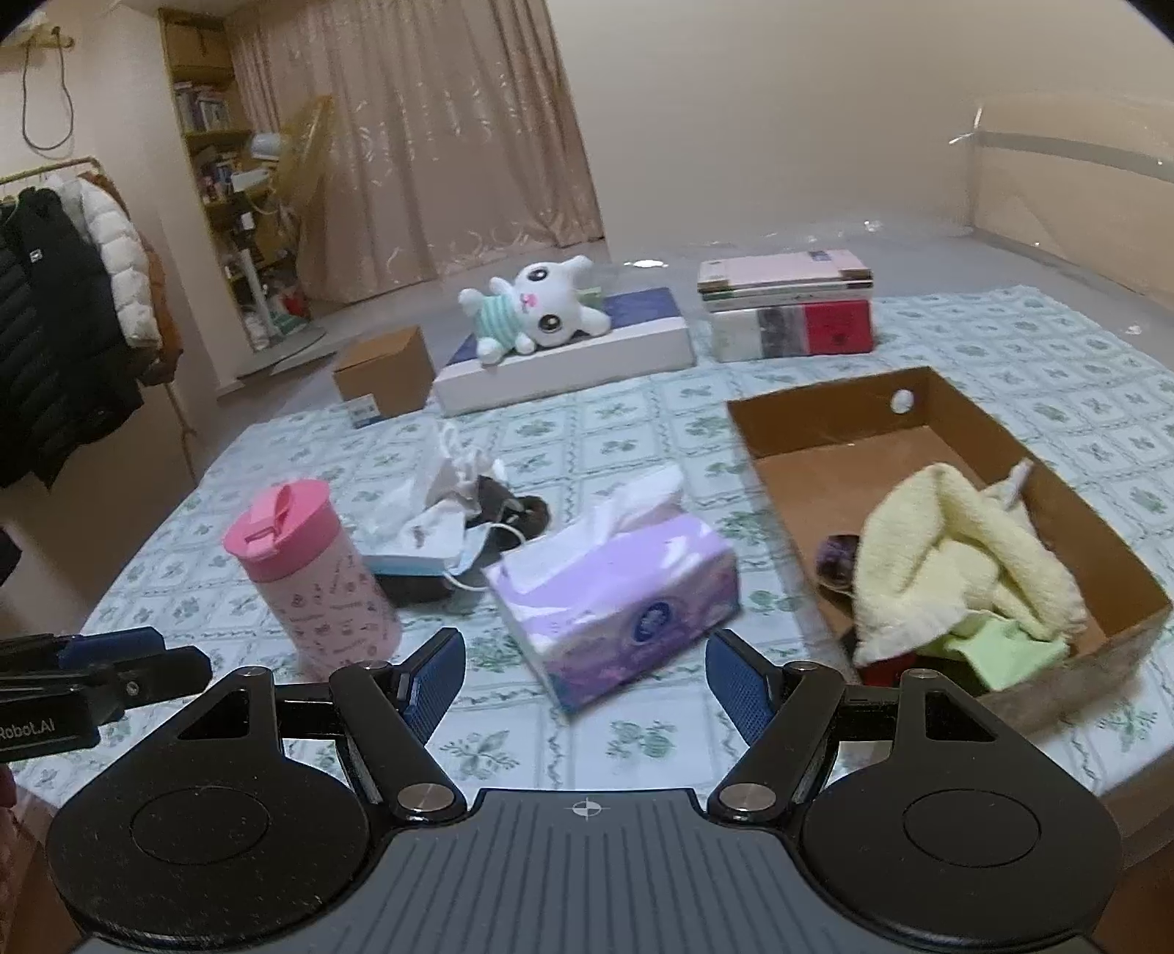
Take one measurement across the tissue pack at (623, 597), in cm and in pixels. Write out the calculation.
True size ≈ 8.3 cm
Opposite edges: (596, 546), (660, 663)
Apparent size = sqrt((660 - 596)^2 + (663 - 546)^2) = 133 px
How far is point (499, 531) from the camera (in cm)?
46.9
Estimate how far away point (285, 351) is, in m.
1.724
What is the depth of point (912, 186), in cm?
125.8
